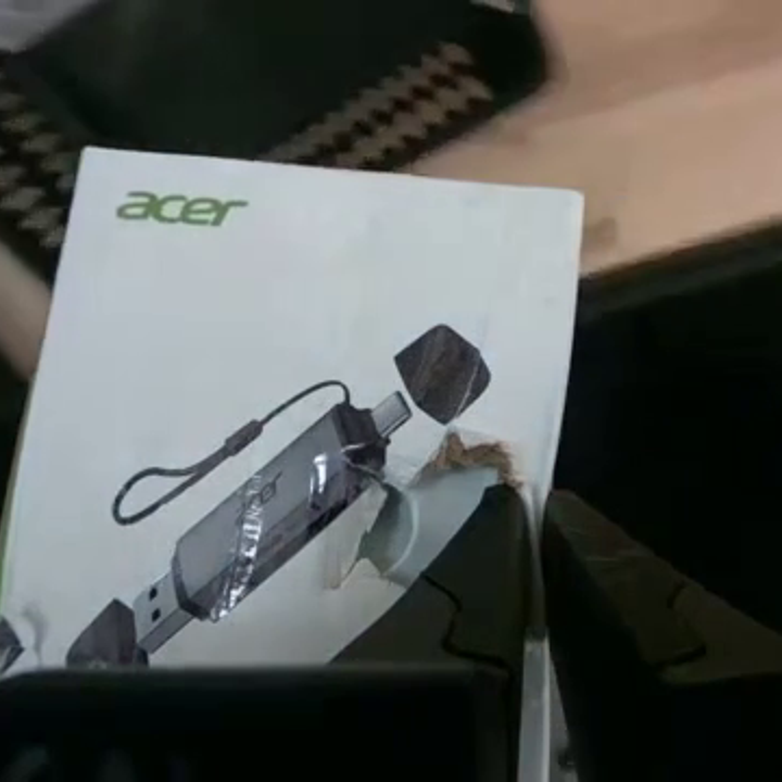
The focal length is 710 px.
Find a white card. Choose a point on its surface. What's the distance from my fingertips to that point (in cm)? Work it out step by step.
Where the fingertips would meet: pixel (534, 520), depth ≈ 11.0 cm
White card: pixel (292, 413), depth ≈ 10.6 cm
Forward = object depth - fingertip depth = 10.6 - 11.0 = -0.4 cm
Right of the fingertips ≈ -3.7 cm
Down from the fingertips ≈ -1.7 cm
Total distance = √(forward² + right² + down²) = √((-0.4)² + (-3.7)² + (-1.7)²) = 4.1 cm
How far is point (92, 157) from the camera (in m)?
0.116
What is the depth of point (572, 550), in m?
0.083
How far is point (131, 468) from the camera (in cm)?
10.4
